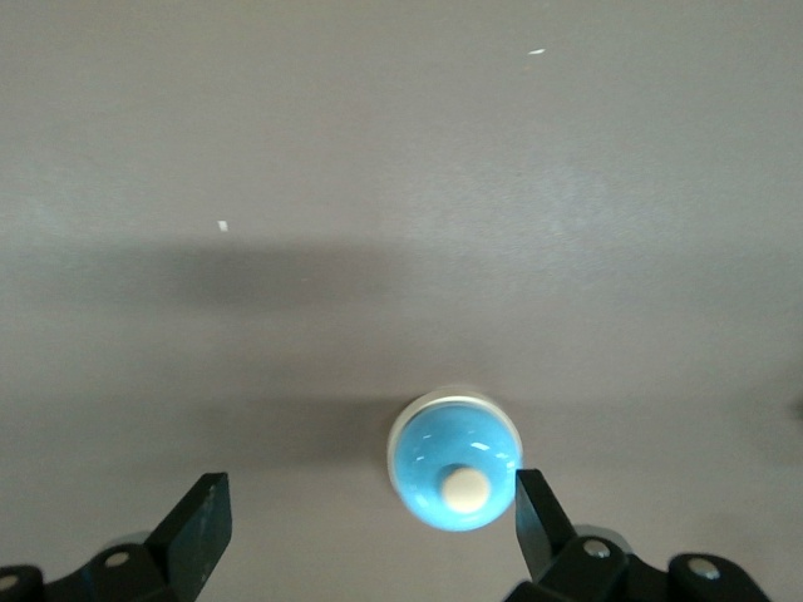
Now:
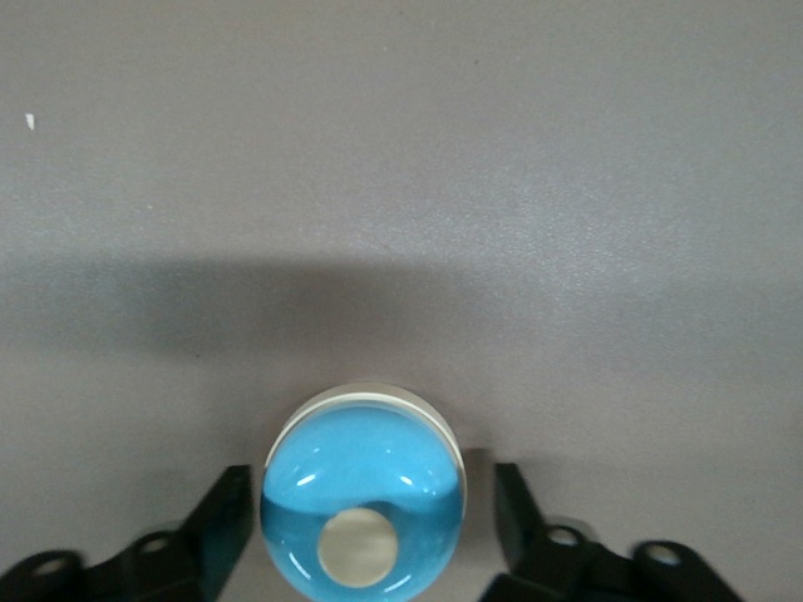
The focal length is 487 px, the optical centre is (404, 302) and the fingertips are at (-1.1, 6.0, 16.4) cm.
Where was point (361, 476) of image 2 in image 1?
[460, 450]
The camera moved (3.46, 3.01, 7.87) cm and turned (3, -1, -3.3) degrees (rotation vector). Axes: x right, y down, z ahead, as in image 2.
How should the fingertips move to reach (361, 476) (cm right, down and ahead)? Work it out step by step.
In image 1: (460, 450)
Lens distortion: small
Without the rotation = (460, 450) rotated by (-3, 1, 3.3) degrees = (460, 482)
Disparity in x = 460 - 361 = 99 px
Pixels from centre = 460 - 404 = 56 px
Depth = (focal length * move right - pixels from centre * move ahead) / disparity = (487 * 3.46 - 56 * 7.87) / 99 = (1685.02 - 440.72) / 99 = 1244.3 / 99 = 12.6 cm
Right of the camera = (x - centre x) * depth / focal length = (361 - 404) * 12.6 / 487 = -1.1 cm
Down from the camera = (y - centre y) * depth / focal length = (476 - 302) * 12.6 / 487 = 4.5 cm
Offset = (right, down, depth) - fingertips = (-1.1, 4.5, 12.6) - (-1.1, 6.0, 16.4) = (0.0, -1.5, -3.8) cm
If I closed now, would that point be between the fingertips? no
